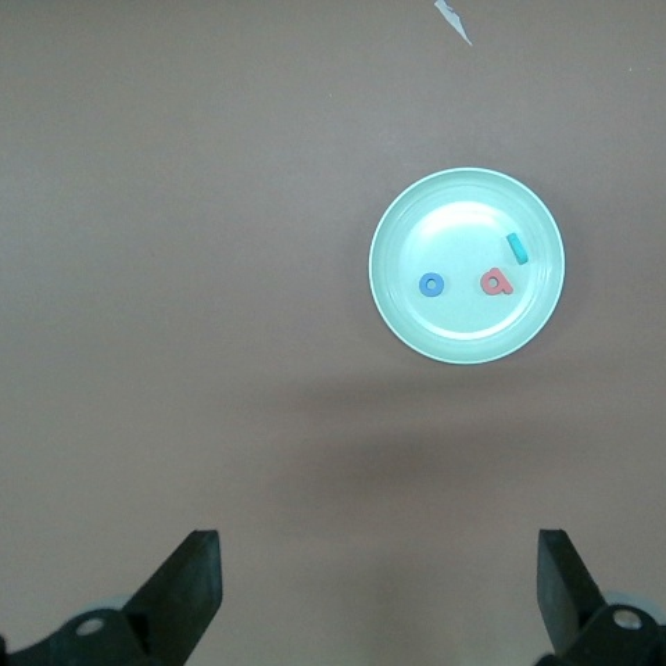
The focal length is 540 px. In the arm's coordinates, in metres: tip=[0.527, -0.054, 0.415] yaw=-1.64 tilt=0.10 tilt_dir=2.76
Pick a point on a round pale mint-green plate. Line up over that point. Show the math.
Round pale mint-green plate: pixel (464, 222)
Spot straight below the gripper: (417, 326)
Gap right in the picture ≈ 0.050 m
Gap up in the picture ≈ 0.105 m
Picture right, in the arm's axes = (cos(yaw), sin(yaw)) = (cos(-1.64), sin(-1.64)) = (-0.069, -0.998)
Picture up, in the arm's axes = (-sin(yaw), cos(yaw)) = (0.998, -0.069)
Move = gap right × picture right + gap up × picture up = 0.050 × (-0.069, -0.998) + 0.105 × (0.998, -0.069) = (0.101, -0.057) m
New position = tip + move = (0.527, -0.054) + (0.101, -0.057) = (0.628, -0.111) m
Length of the move = √(0.101² + (-0.057)²) = 0.116 m
Lined up to begin with (within 0.02 m)? 0.116 ≥ 0.02, so no
